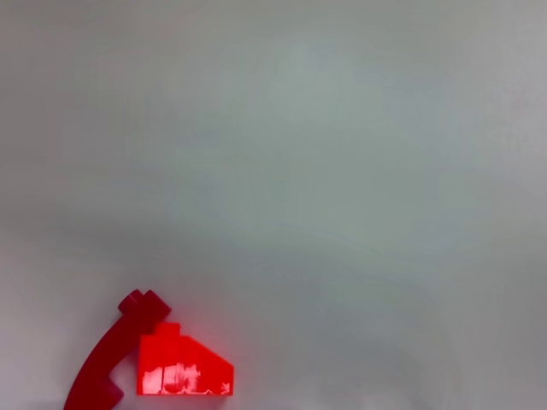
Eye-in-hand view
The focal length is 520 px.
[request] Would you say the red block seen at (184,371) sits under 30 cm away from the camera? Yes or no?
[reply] Yes
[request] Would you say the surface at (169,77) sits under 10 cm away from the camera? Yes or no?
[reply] No
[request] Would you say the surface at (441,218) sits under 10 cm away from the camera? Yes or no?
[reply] No
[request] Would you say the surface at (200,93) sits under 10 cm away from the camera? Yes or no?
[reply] No
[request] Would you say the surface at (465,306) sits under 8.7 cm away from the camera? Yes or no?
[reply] No
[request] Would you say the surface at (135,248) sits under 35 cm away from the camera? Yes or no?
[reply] Yes
